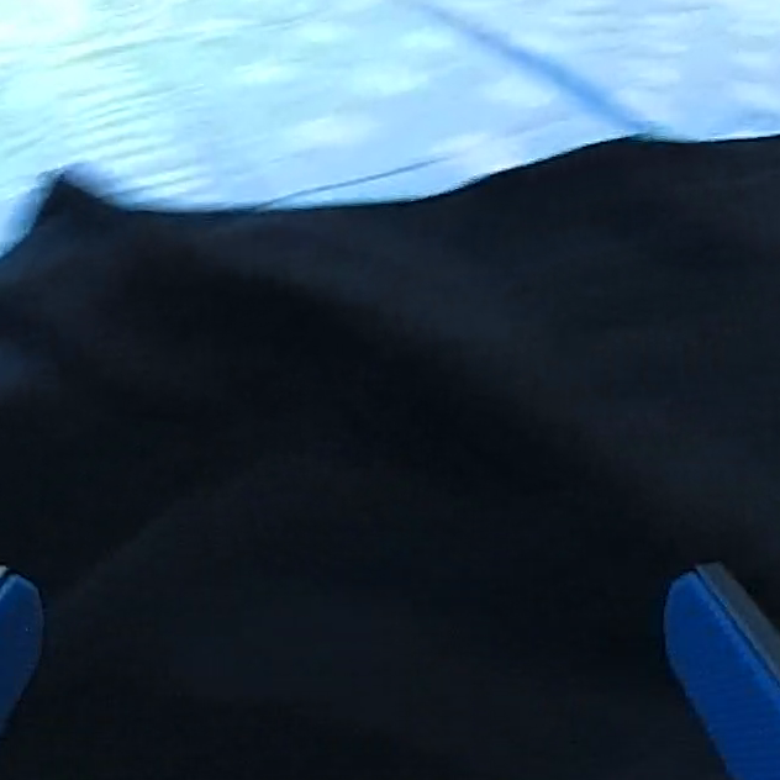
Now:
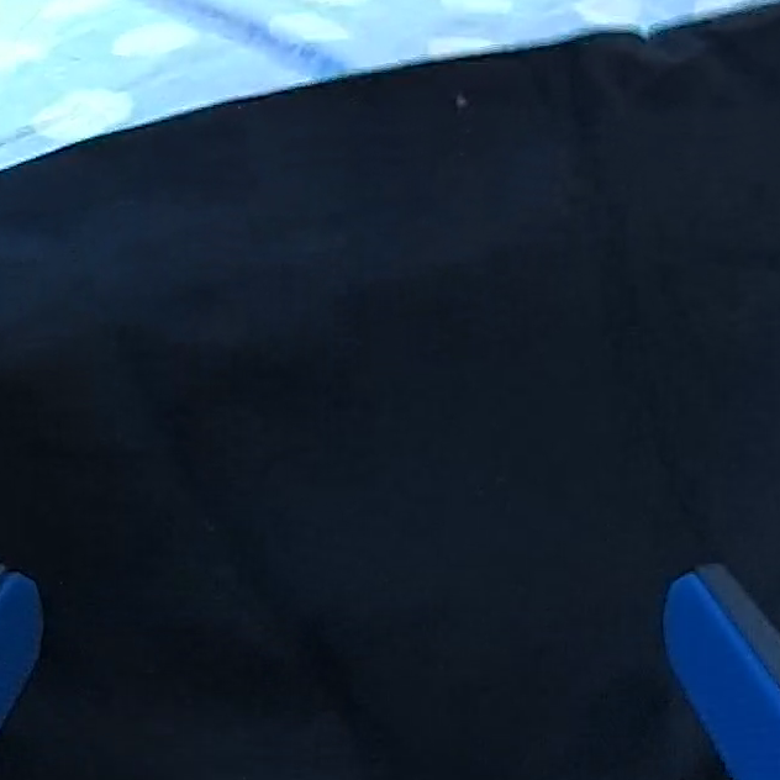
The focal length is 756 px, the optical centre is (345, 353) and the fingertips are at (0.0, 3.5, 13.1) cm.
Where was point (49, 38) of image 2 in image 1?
[420, 71]
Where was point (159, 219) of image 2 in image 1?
[579, 253]
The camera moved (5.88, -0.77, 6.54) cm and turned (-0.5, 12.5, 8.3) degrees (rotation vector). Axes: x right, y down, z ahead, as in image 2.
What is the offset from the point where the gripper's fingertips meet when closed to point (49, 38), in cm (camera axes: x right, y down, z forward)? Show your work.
Match in image 1: (420, 71)
Lens distortion: too large to triangulate
Estimated depth ≈ 25.9 cm
Right of the camera ≈ -11.5 cm
Down from the camera ≈ -12.2 cm
From the fingertips = (right, down, depth) - fingertips = (-11.5, -12.2, 25.9) - (0.0, 3.5, 13.1) = (-11.5, -15.7, 12.8) cm
Between the fingers? no
